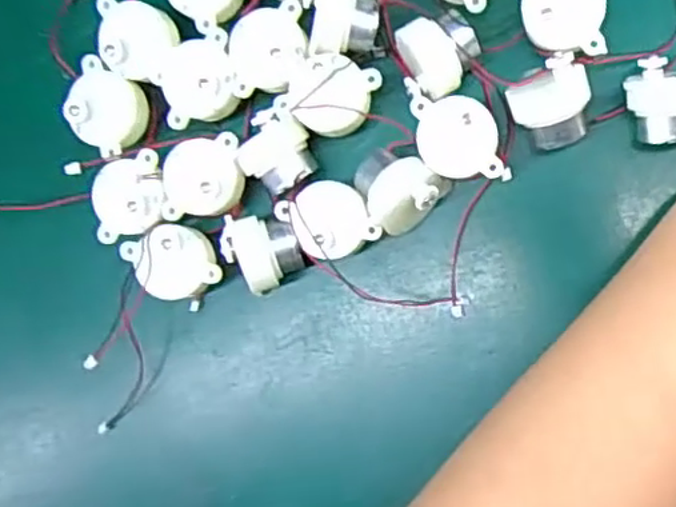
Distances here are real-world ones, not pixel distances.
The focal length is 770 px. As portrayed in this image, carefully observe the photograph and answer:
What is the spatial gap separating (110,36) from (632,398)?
10.10 inches

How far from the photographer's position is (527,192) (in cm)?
32.7

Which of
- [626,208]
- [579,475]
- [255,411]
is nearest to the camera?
[579,475]

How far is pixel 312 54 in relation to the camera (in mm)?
325

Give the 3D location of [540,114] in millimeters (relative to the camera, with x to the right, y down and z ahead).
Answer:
(82, -56, 309)

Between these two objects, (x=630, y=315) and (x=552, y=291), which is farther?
(x=552, y=291)

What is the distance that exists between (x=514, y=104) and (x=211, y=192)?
0.130 m

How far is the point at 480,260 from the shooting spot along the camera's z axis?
33.4 centimetres

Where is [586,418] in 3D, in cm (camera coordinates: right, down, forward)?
(8.6, 5.7, 25.8)

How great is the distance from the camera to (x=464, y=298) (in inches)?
13.18

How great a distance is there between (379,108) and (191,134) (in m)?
0.082

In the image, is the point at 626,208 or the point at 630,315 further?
the point at 626,208

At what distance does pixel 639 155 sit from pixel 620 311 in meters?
0.078

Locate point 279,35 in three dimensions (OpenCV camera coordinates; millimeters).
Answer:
(-23, -89, 329)

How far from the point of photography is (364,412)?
351mm

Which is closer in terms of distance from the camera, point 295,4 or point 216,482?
point 295,4

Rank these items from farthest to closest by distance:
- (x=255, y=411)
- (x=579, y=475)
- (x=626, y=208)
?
(x=255, y=411) → (x=626, y=208) → (x=579, y=475)

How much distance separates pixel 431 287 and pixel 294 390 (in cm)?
8.0

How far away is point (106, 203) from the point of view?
0.348 m

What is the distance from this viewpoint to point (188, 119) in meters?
0.345

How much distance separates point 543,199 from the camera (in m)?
0.326

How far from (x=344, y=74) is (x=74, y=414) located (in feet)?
0.656

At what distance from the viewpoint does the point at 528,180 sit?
1.072 ft
